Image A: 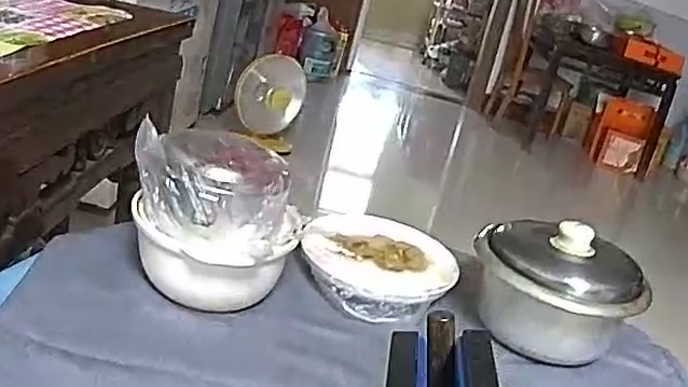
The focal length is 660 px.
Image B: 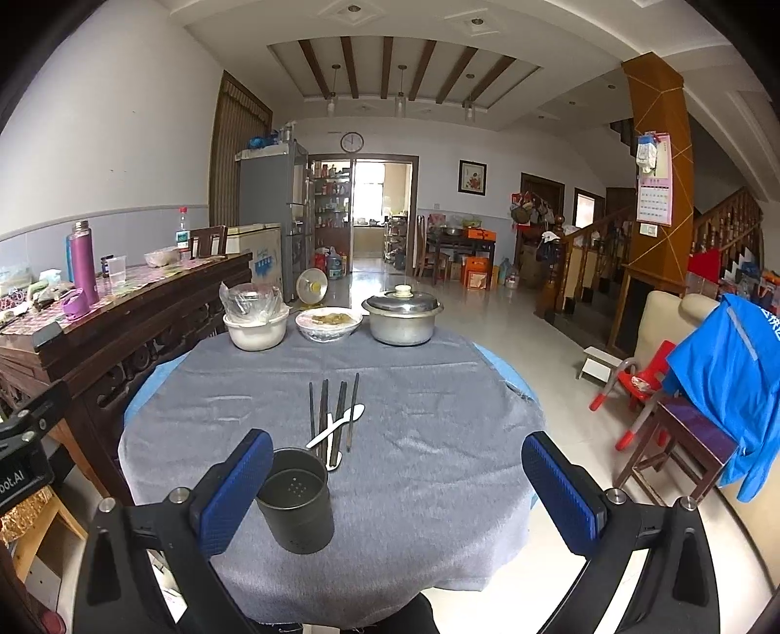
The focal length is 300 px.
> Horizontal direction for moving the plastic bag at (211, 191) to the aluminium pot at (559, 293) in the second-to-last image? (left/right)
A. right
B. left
A
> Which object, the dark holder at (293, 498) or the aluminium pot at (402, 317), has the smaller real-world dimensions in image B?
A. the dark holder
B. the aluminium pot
A
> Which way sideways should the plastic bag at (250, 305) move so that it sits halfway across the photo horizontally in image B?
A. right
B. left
A
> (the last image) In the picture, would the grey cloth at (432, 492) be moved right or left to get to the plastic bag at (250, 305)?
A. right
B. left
B
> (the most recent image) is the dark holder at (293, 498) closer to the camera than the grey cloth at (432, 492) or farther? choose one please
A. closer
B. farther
A
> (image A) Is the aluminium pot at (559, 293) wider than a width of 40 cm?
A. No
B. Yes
A
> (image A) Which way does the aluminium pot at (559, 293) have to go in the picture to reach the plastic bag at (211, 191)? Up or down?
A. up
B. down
A
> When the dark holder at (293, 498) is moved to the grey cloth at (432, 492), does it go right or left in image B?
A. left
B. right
B
